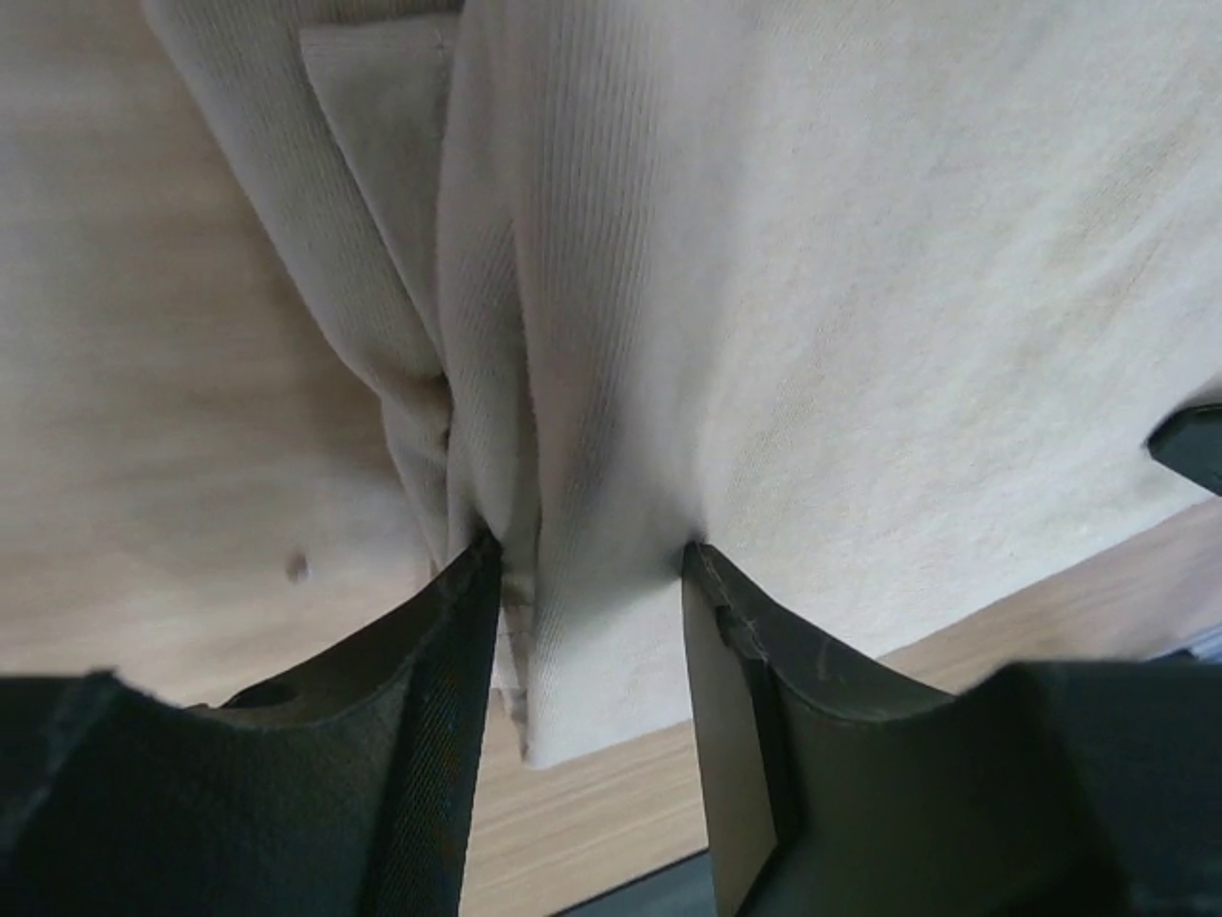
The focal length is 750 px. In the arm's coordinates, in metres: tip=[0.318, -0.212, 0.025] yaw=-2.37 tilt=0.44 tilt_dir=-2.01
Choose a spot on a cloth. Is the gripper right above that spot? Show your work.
Cloth: pixel (833, 291)
Spot straight below the gripper: (596, 554)
Gap right in the image ≈ 0.045 m
Gap up in the image ≈ 0.050 m
Image right, in the arm's axes = (cos(yaw), sin(yaw)) = (cos(-2.37), sin(-2.37)) = (-0.717, -0.697)
Image up, in the arm's axes = (-sin(yaw), cos(yaw)) = (0.697, -0.717)
Move = gap right × image right + gap up × image up = 0.045 × (-0.717, -0.697) + 0.050 × (0.697, -0.717) = (0.003, -0.067) m
New position = tip + move = (0.318, -0.212) + (0.003, -0.067) = (0.321, -0.279) m
Distance to move = √(0.003² + (-0.067)²) = 0.067 m
Lined up (within 0.02 m)? 0.067 ≥ 0.02, so no
